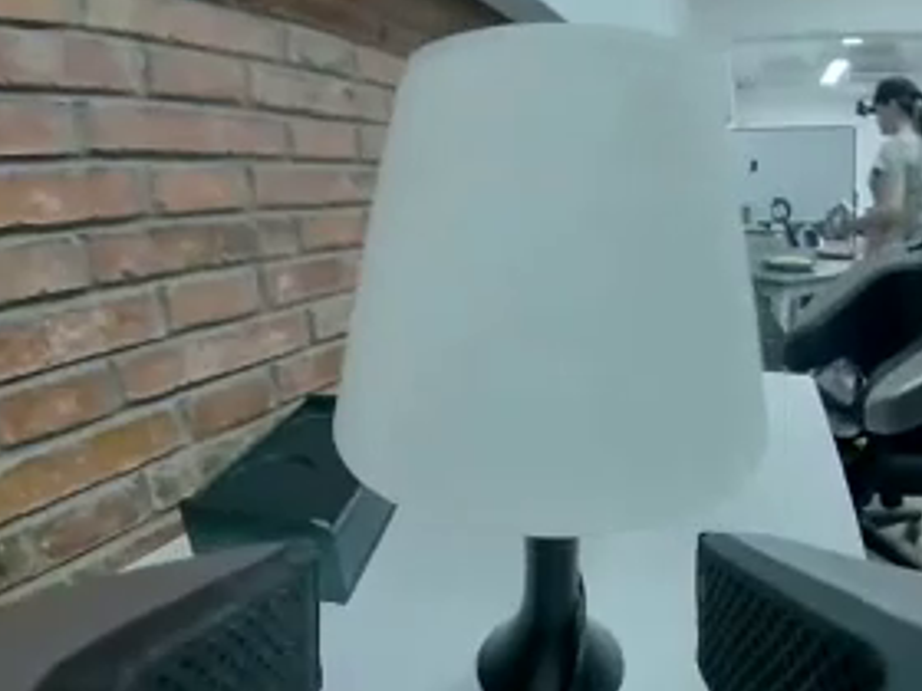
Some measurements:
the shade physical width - 155 mm.
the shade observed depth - 164 mm.
